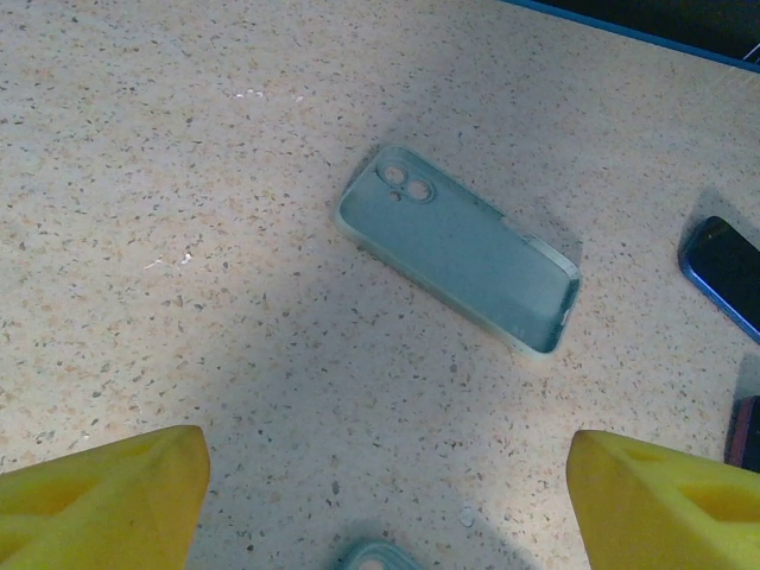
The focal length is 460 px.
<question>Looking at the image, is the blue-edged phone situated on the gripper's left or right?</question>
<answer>Looks like right.</answer>
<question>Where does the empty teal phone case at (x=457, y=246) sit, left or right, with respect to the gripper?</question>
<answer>Pretty sure it's right.</answer>
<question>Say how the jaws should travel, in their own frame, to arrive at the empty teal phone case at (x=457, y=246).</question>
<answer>It's 4.2 centimetres right, 3.4 centimetres down and 19.4 centimetres forward.</answer>
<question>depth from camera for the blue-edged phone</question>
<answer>32.8 centimetres, roughly.</answer>
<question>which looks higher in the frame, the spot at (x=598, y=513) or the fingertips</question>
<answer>In the frame, the fingertips appear higher than the spot at (x=598, y=513).</answer>
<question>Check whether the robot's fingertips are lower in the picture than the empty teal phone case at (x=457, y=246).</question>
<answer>Yes.</answer>
